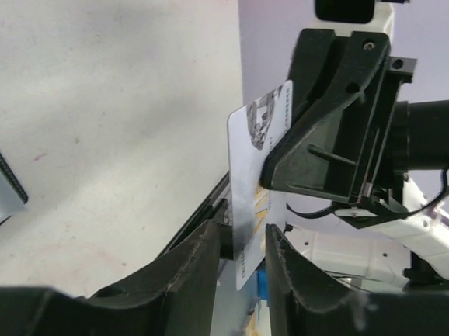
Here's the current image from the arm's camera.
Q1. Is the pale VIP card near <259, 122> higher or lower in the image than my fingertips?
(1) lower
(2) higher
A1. (2) higher

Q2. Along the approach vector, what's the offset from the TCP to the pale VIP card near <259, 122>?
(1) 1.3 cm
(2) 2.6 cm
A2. (2) 2.6 cm

